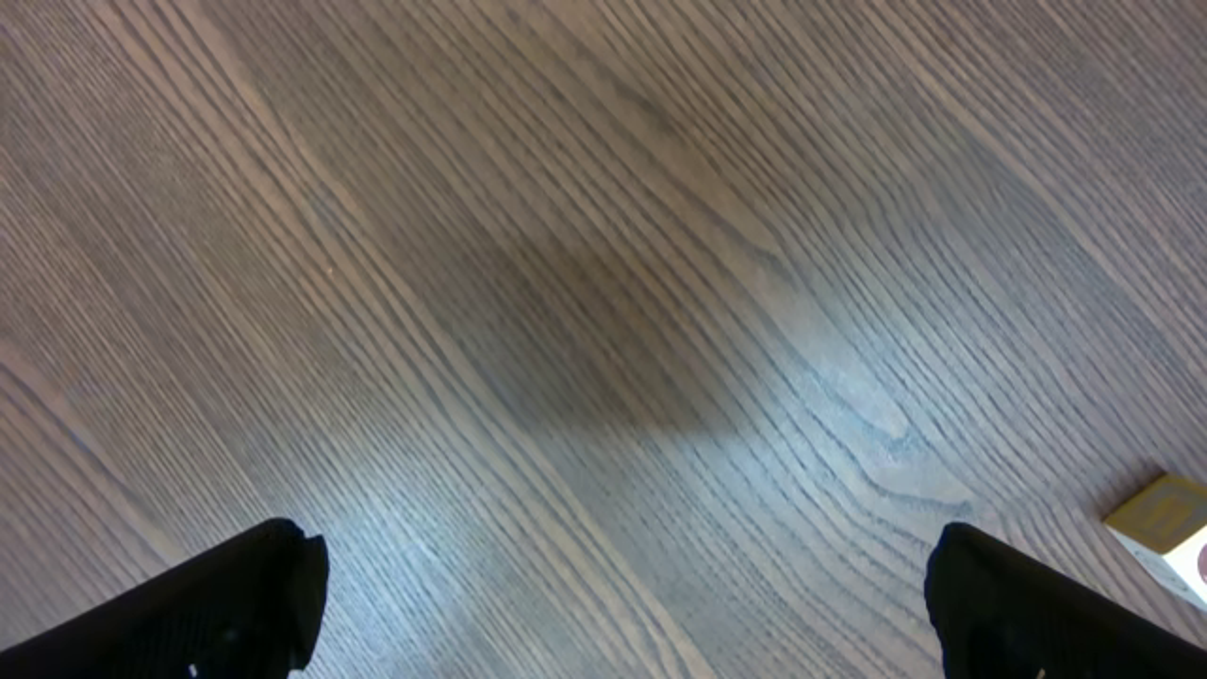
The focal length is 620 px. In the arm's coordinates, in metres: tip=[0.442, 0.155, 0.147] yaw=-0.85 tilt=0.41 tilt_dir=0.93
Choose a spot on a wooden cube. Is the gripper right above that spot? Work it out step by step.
Wooden cube: pixel (1158, 521)
Going straight down, the gripper lands at: (635, 402)
Gap right in the image ≈ 0.184 m
Gap up in the image ≈ -0.033 m
Image right, in the arm's axes = (cos(yaw), sin(yaw)) = (cos(-0.85), sin(-0.85)) = (0.660, -0.751)
Image up, in the arm's axes = (-sin(yaw), cos(yaw)) = (0.751, 0.660)
Move = gap right · image right + gap up · image up = 0.184 · (0.660, -0.751) + (-0.033) · (0.751, 0.660) = (0.097, -0.160) m
Target = tip + move = (0.442, 0.155) + (0.097, -0.160) = (0.539, -0.005) m
Length of the move = √(0.097² + (-0.160)²) = 0.187 m
Lined up (within 0.02 m)? 0.187 ≥ 0.02, so no
